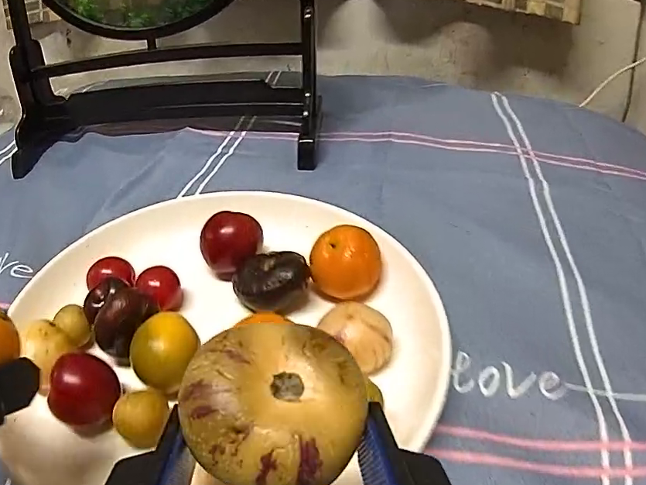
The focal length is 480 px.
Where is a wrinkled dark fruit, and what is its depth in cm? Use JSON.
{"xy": [271, 281], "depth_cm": 27.1}
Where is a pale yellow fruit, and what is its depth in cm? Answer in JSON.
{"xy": [271, 400], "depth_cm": 9.8}
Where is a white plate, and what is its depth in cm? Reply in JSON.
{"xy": [52, 462], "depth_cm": 20.8}
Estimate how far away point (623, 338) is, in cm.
24.4
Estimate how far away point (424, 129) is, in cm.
46.5
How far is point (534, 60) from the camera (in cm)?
87.6
